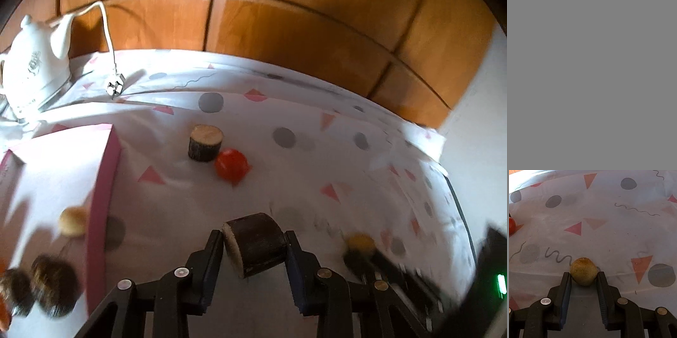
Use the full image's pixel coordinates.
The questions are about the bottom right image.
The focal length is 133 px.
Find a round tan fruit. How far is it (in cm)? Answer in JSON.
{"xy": [583, 271], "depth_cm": 11.2}
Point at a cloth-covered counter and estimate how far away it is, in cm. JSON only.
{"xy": [629, 223], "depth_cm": 16.5}
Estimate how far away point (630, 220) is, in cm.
16.9
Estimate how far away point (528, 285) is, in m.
0.126
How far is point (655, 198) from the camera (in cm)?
19.6
